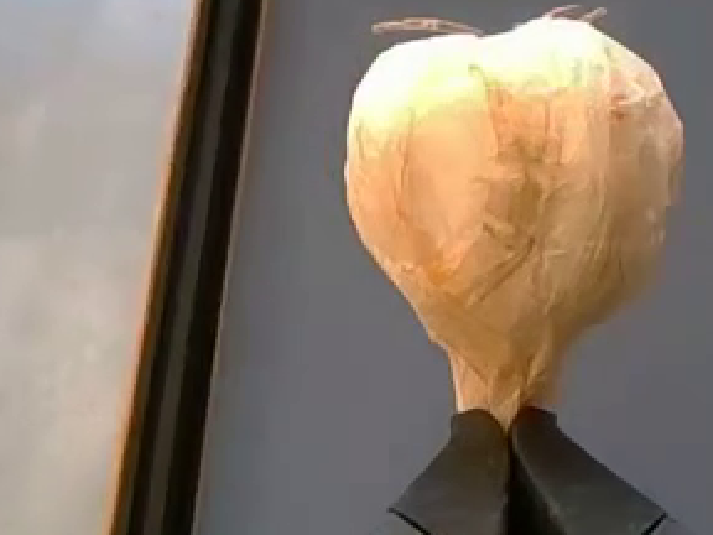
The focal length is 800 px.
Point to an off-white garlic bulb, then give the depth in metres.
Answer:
[513,184], 0.098 metres

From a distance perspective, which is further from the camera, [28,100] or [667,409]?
[28,100]

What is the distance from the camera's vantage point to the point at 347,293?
0.298 meters

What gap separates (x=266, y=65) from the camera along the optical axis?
35.1 centimetres

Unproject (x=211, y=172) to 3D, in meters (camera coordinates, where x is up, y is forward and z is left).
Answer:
(0.037, 0.322, 0.055)

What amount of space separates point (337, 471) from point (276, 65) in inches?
6.87

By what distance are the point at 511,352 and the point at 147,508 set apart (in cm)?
20.9

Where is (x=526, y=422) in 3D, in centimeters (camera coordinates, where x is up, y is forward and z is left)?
(-1.9, 9.7, -2.1)

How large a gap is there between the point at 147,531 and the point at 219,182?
0.436 ft

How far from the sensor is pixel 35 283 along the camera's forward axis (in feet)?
4.802

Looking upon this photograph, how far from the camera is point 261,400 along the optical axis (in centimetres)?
29.4

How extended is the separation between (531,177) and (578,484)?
3.9 centimetres

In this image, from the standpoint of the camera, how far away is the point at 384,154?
105 mm

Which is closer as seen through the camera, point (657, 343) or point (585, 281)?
point (585, 281)

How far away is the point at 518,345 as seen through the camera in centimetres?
10.1

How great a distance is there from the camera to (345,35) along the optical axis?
343 millimetres

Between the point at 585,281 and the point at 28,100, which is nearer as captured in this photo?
the point at 585,281

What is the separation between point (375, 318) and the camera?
291 mm
